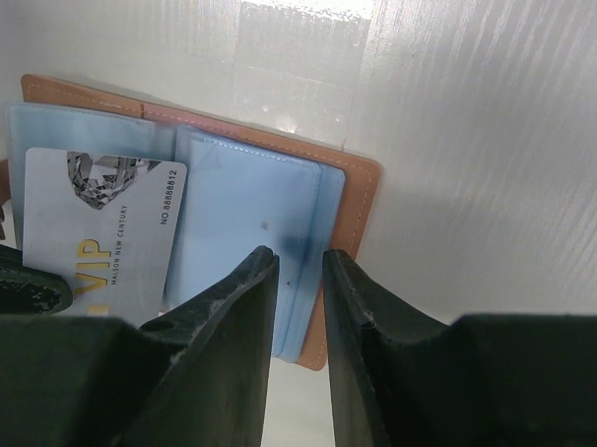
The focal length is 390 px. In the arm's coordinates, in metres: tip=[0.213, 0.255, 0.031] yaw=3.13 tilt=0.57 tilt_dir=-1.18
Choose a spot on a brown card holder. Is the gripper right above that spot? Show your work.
Brown card holder: pixel (44, 90)
Going straight down, the gripper lands at: (306, 244)
Gap right in the image ≈ -0.120 m
Gap up in the image ≈ 0.059 m
Image right, in the arm's axes = (cos(yaw), sin(yaw)) = (cos(3.13), sin(3.13)) = (-1.000, 0.012)
Image up, in the arm's axes = (-sin(yaw), cos(yaw)) = (-0.012, -1.000)
Move = gap right × image right + gap up × image up = -0.120 × (-1.000, 0.012) + 0.059 × (-0.012, -1.000) = (0.119, -0.060) m
Goal = tip + move = (0.213, 0.255) + (0.119, -0.060) = (0.332, 0.195) m
Length of the move = √(0.119² + (-0.060)²) = 0.133 m
Lined up (within 0.02 m)? 0.133 ≥ 0.02, so no
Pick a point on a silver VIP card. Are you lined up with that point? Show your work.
Silver VIP card: pixel (101, 216)
Going straight down, the gripper lands at: (306, 244)
Gap right in the image ≈ -0.079 m
Gap up in the image ≈ 0.012 m
Image right, in the arm's axes = (cos(yaw), sin(yaw)) = (cos(3.13), sin(3.13)) = (-1.000, 0.012)
Image up, in the arm's axes = (-sin(yaw), cos(yaw)) = (-0.012, -1.000)
Move = gap right × image right + gap up × image up = -0.079 × (-1.000, 0.012) + 0.012 × (-0.012, -1.000) = (0.079, -0.013) m
Goal = tip + move = (0.213, 0.255) + (0.079, -0.013) = (0.292, 0.242) m
Length of the move = √(0.079² + (-0.013)²) = 0.080 m
Lined up (within 0.02 m)? 0.080 ≥ 0.02, so no
